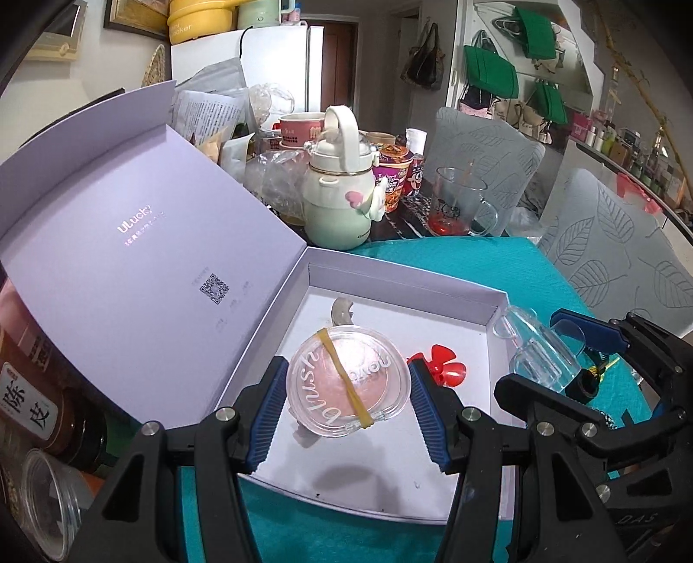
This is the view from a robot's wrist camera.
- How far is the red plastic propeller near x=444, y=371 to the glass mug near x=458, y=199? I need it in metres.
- 0.267 metres
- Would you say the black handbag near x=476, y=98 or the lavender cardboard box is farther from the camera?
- the black handbag
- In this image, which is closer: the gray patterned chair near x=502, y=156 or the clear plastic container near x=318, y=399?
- the clear plastic container
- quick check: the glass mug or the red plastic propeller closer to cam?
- the red plastic propeller
